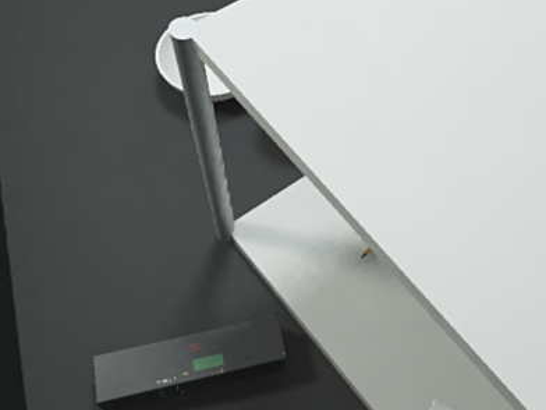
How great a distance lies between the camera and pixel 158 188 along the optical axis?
864mm

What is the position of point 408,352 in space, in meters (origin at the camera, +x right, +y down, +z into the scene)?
(0.139, 0.151, 0.737)

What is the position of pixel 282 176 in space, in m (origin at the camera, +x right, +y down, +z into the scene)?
(0.012, -0.033, 0.865)

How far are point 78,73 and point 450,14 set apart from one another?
55.1 cm

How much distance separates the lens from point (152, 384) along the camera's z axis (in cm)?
71.6

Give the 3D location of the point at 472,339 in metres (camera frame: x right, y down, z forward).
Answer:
(0.117, 0.080, 0.418)

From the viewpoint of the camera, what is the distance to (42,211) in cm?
85.6

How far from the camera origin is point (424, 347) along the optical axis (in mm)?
738

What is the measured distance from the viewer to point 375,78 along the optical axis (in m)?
0.52

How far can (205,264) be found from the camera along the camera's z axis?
0.81 meters

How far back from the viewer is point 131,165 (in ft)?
2.89

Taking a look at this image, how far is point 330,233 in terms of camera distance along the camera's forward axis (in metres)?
0.81

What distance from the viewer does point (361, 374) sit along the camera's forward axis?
2.392 ft
